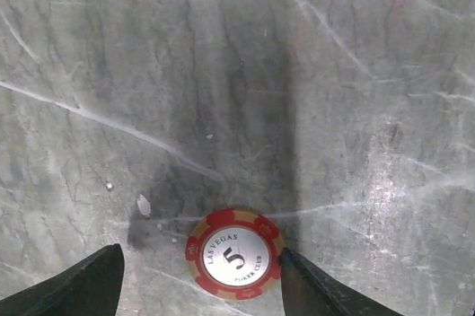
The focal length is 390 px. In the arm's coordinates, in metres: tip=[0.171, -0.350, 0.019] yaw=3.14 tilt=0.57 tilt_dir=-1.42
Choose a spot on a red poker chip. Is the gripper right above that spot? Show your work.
Red poker chip: at (234, 246)
Going straight down, the gripper lands at: (202, 250)
Error right in the picture ≈ 0.013 m
Error up in the picture ≈ 0.003 m
Picture right, in the arm's axes = (cos(yaw), sin(yaw)) = (cos(3.14), sin(3.14)) = (-1.000, 0.002)
Picture up, in the arm's axes = (-sin(yaw), cos(yaw)) = (-0.002, -1.000)
Move = error right × picture right + error up × picture up = 0.013 × (-1.000, 0.002) + 0.003 × (-0.002, -1.000) = (-0.013, -0.003) m
Goal = tip + move = (0.171, -0.350) + (-0.013, -0.003) = (0.158, -0.353) m
Distance to move = √((-0.013)² + (-0.003)²) = 0.013 m
Lined up (within 0.02 m)? 0.013 < 0.02, so yes
